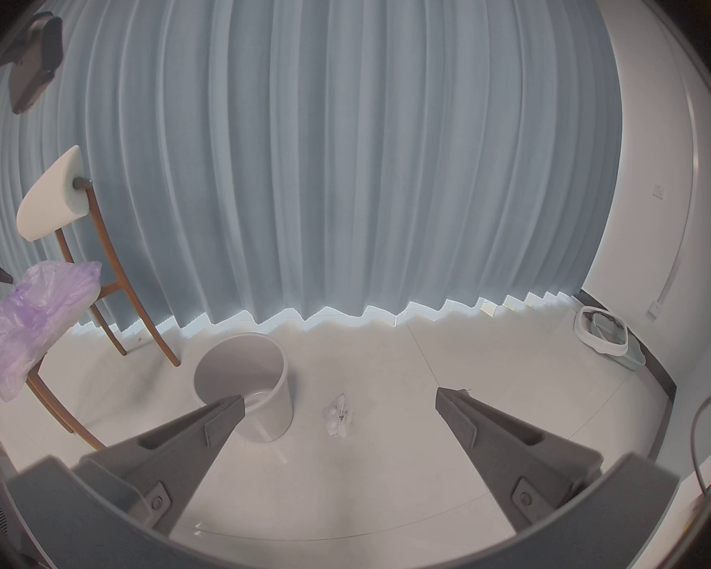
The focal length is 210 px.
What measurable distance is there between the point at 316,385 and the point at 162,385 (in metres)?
0.580

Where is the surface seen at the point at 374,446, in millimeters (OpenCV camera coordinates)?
(56, 428, 468)

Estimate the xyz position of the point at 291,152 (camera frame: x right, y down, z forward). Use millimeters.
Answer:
(-183, -391, 546)

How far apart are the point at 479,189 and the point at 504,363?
0.685 meters

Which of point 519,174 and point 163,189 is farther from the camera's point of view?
point 519,174

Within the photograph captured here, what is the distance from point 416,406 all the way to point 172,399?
80.7cm

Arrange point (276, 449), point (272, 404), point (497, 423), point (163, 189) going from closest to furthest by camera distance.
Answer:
point (497, 423) < point (272, 404) < point (276, 449) < point (163, 189)

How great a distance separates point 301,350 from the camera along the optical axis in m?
0.751

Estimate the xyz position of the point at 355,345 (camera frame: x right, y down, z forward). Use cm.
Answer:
(0.3, 23.4, 79.5)

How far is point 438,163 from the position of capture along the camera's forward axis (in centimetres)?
66.5

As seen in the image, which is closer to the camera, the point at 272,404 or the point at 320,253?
the point at 272,404

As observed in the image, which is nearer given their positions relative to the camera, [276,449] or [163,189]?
[276,449]

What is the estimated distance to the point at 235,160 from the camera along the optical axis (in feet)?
1.696

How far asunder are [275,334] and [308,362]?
0.210 metres

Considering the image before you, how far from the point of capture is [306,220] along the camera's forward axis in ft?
2.189

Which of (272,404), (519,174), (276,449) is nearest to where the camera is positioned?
(272,404)

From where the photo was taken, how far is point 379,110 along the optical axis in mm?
538

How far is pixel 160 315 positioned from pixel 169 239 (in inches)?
15.96

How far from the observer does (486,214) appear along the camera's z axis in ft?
2.497

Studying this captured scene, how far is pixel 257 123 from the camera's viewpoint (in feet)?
1.702

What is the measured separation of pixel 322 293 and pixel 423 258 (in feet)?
1.470

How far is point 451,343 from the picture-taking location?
81.2 centimetres

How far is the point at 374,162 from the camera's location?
608mm
